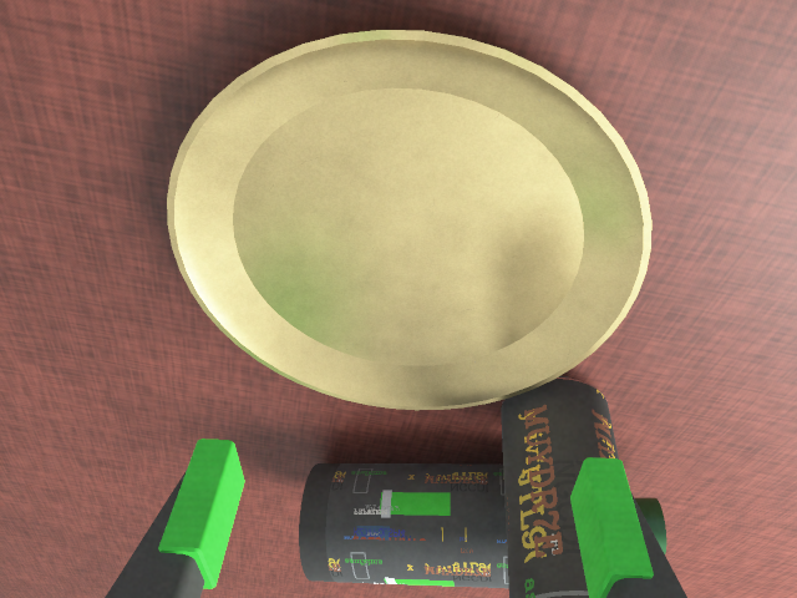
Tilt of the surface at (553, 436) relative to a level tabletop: 90 degrees
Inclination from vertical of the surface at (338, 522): 27 degrees
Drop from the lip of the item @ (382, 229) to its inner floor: 1.0 centimeters
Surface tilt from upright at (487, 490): 6 degrees
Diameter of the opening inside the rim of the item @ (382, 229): 17.9 centimeters
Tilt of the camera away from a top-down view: 44 degrees
